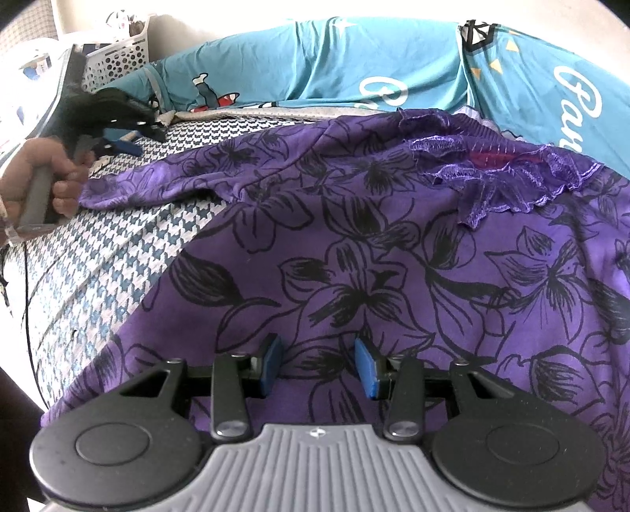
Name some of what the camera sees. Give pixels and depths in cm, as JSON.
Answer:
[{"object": "purple floral garment", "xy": [393, 275], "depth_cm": 18.1}]

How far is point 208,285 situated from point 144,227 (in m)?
0.18

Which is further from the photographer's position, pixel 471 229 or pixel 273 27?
pixel 273 27

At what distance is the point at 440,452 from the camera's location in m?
0.05

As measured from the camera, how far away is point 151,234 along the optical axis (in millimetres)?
276

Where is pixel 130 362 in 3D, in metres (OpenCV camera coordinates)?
(-0.109, 0.052, 0.143)

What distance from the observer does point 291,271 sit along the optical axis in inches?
7.06

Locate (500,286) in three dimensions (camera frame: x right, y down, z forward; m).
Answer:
(0.125, 0.009, 0.176)

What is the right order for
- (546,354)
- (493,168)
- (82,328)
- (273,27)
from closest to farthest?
(546,354) → (82,328) → (493,168) → (273,27)

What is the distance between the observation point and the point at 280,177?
27.4cm

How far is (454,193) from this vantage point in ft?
0.74

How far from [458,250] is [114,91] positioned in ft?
1.09

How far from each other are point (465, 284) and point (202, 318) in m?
0.17

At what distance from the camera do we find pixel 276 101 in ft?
1.51

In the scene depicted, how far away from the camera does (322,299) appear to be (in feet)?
0.56

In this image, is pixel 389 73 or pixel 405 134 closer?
pixel 405 134

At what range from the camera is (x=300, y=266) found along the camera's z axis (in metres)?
0.18

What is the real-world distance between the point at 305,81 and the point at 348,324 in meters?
0.43
